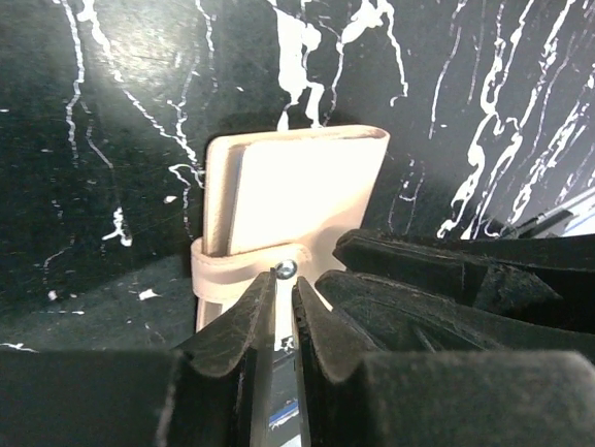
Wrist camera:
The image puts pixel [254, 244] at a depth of 15 cm.
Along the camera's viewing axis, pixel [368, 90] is 17 cm out.
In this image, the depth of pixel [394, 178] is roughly 22 cm.
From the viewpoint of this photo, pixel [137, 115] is 12 cm away.
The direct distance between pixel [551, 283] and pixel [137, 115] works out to 14 cm.
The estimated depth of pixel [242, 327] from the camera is 9 cm.
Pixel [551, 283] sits 13 cm from the camera.
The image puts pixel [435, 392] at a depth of 3 cm.
